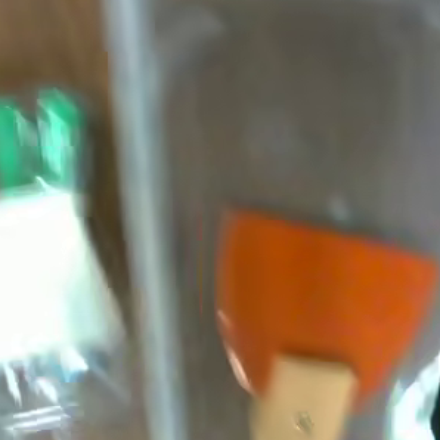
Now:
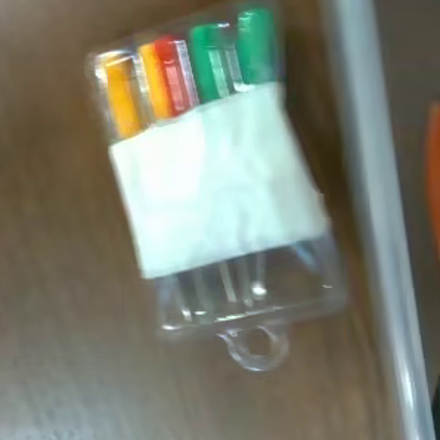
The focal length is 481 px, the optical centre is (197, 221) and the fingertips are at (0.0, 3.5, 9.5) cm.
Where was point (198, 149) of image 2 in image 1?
out of view
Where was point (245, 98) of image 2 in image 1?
[43, 201]
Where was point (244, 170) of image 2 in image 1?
[36, 276]
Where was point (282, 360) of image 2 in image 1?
out of view
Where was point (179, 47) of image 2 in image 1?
out of view
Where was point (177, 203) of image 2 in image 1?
out of view
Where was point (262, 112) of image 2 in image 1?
[59, 219]
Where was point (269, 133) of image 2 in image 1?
[64, 238]
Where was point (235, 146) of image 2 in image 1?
[27, 248]
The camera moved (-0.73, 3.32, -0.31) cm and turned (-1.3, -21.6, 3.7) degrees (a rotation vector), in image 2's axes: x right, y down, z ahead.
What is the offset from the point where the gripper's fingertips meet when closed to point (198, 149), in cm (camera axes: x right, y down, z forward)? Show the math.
Match in image 1: out of view, so can't triangulate
Estimated depth ~ 17.6 cm
Right of the camera = (x - centre x) * depth / focal length = (198 - 197) * 17.6 / 481 = 0.0 cm
Down from the camera = (y - centre y) * depth / focal length = (149 - 221) * 17.6 / 481 = -2.6 cm
Offset = (right, down, depth) - fingertips = (0.0, -2.6, 17.6) - (0.0, 3.5, 9.5) = (0.0, -6.1, 8.1) cm
Is that point where the fingertips would close? no
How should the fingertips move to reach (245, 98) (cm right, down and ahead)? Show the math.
Match in image 1: (43, 201)
Lens distortion: small
Corrected for the turn = (43, 201) rotated by (1.3, 21.6, -3.7) degrees = (228, 195)
Shift in y = 195 - 98 = 97 px
Pixels from centre = 195 - 221 = -26 px
Depth = (focal length * move down - pixels from centre * move ahead) / shift = (481 * 3.32 - (-26) * (-0.31)) / 97 = (1596.92 - 8.06) / 97 = 1588.86 / 97 = 16.4 cm
Right of the camera = (x - centre x) * depth / focal length = (245 - 197) * 16.4 / 481 = 1.6 cm
Down from the camera = (y - centre y) * depth / focal length = (98 - 221) * 16.4 / 481 = -4.2 cm
Offset = (right, down, depth) - fingertips = (1.6, -4.2, 16.4) - (0.0, 3.5, 9.5) = (1.6, -7.7, 6.9) cm
Is that point where the fingertips would close? no
